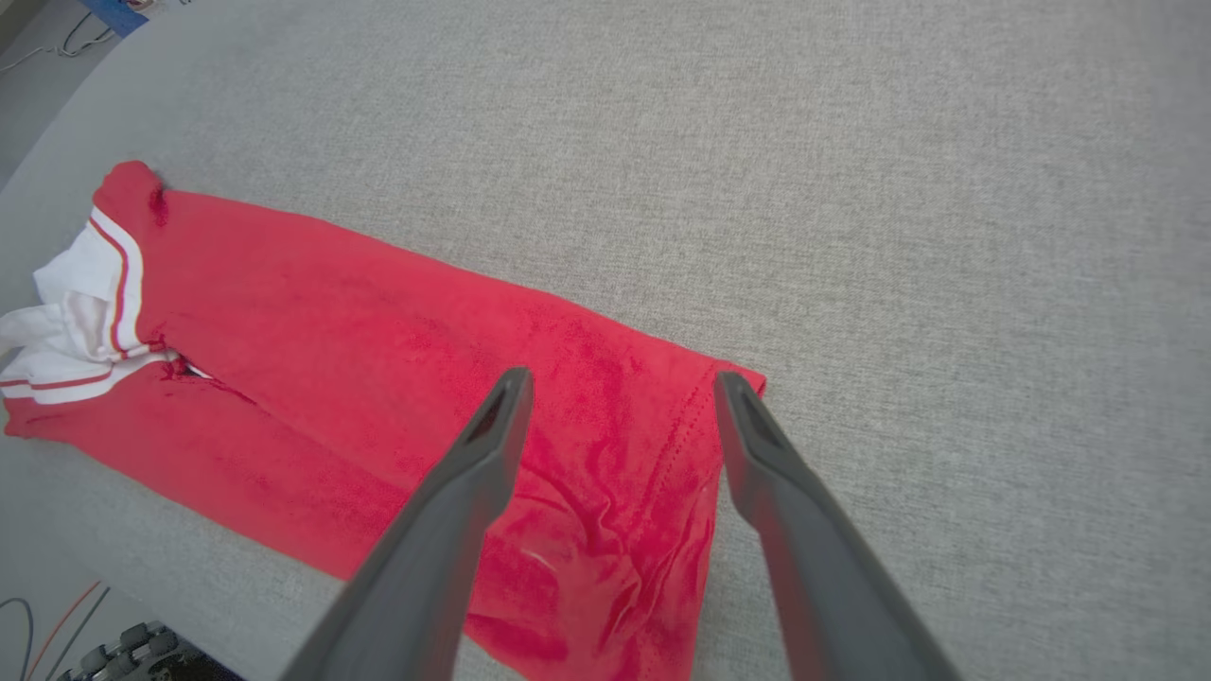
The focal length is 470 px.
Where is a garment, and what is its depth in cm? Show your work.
Position in the image: (284, 343)
Opposite edges: (318, 567), (435, 261)
Span in the image = sqrt((435 - 318)^2 + (567 - 261)^2) = 328 px
True span: about 13.9 cm
Depth = focal length * true span / span in the image = 470 * 13.9 / 328 = 19.9 cm
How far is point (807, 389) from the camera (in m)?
0.163
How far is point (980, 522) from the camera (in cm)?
14.0
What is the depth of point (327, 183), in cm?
26.0
